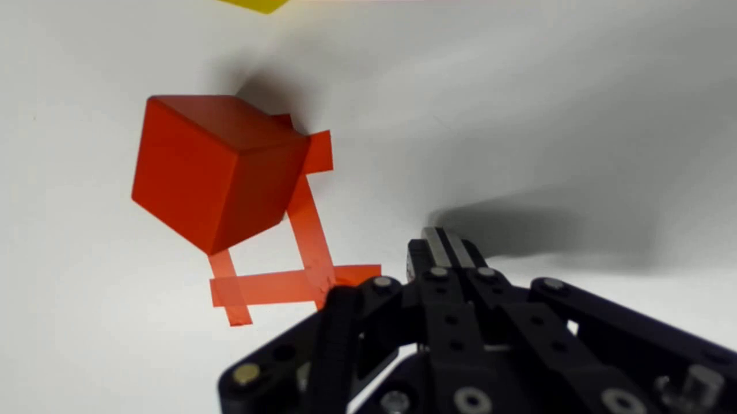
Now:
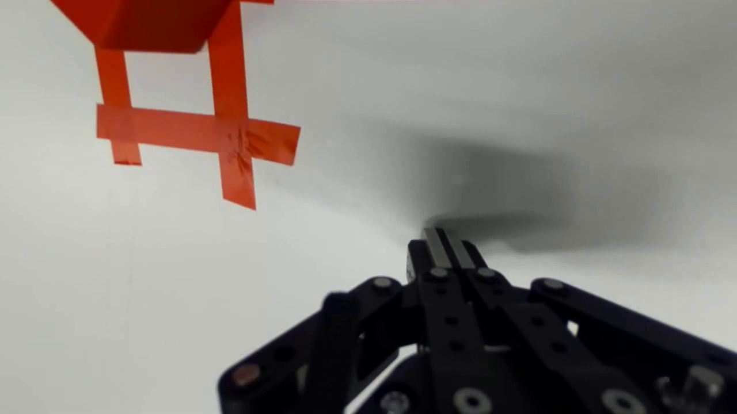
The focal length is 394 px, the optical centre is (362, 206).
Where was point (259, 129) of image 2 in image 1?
[344, 273]
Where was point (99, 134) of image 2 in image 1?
[215, 304]
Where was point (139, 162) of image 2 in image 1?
[250, 321]
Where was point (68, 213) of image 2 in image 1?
[200, 376]
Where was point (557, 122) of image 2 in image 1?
[631, 207]
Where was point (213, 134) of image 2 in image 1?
[306, 285]
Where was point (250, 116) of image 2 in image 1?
[334, 264]
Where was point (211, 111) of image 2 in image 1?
[301, 267]
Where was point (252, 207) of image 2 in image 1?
hidden
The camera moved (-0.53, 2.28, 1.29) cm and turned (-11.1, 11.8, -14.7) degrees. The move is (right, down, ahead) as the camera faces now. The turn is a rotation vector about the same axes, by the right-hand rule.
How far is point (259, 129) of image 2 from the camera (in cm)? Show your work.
Match in image 1: (344, 273)
Lens distortion: small
With the camera's turn undone = (344, 273) rotated by (11.1, -11.8, 14.7) degrees = (255, 180)
Parallax in y = 180 - 129 = 51 px
Pixels from centre = 180 - 206 = -26 px
Depth = (focal length * move down - pixels from centre * move ahead) / parallax = (394 * 2.28 - (-26) * 1.29) / 51 = (898.32 - (-33.54)) / 51 = 931.86 / 51 = 18.3 cm
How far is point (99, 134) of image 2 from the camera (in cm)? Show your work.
Match in image 1: (215, 304)
Lens distortion: small
With the camera's turn undone = (215, 304) rotated by (11.1, -11.8, 14.7) degrees = (106, 178)
Parallax in y = 178 - 134 = 44 px
Pixels from centre = 178 - 206 = -28 px
Depth = (focal length * move down - pixels from centre * move ahead) / parallax = (394 * 2.28 - (-28) * 1.29) / 44 = (898.32 - (-36.12)) / 44 = 934.44 / 44 = 21.2 cm
